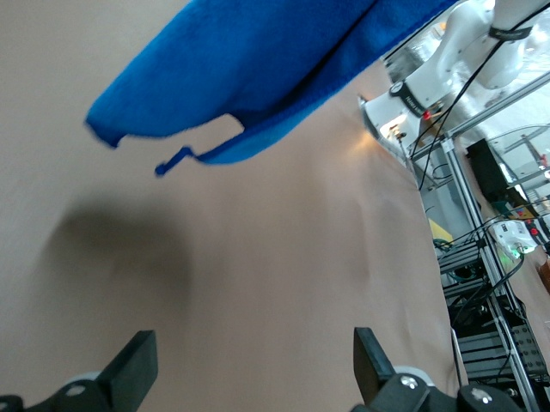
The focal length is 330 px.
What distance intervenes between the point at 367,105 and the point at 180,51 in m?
0.91

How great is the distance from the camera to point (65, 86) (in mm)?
394

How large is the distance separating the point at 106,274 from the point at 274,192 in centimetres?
30.7

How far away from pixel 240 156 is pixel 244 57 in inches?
3.42

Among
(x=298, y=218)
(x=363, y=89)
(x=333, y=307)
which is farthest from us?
(x=363, y=89)

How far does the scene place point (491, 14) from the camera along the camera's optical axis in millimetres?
751

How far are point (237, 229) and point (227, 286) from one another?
0.292ft

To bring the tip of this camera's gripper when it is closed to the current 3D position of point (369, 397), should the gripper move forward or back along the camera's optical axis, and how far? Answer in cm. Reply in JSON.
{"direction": "back", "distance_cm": 4.6}

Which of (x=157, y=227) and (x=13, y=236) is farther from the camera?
(x=157, y=227)

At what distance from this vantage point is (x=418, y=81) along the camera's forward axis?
921 mm

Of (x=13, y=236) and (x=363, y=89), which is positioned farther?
(x=363, y=89)

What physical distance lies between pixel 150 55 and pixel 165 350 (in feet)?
0.90

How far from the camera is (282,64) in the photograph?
0.27m

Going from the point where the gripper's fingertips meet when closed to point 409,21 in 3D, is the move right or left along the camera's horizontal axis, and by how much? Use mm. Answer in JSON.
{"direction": "right", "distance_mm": 101}

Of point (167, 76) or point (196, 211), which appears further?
point (196, 211)

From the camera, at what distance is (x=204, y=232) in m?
0.44

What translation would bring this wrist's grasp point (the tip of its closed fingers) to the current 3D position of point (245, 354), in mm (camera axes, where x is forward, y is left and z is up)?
(231, 28, -111)

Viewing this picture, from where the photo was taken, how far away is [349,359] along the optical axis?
20.13 inches

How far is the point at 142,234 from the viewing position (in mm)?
376

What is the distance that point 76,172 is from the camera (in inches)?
14.09

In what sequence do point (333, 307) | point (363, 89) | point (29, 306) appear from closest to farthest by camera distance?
point (29, 306)
point (333, 307)
point (363, 89)

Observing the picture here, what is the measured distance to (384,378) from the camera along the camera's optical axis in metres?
0.11

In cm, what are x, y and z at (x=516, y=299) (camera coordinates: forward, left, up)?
(133.0, -96.4, -36.1)

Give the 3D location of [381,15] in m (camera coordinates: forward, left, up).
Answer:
(0.232, -0.073, 0.137)

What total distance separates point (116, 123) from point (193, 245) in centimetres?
19.5

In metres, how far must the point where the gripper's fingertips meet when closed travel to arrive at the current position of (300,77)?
0.21

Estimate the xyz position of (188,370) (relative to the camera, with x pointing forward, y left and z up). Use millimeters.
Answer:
(343, 92, -167)
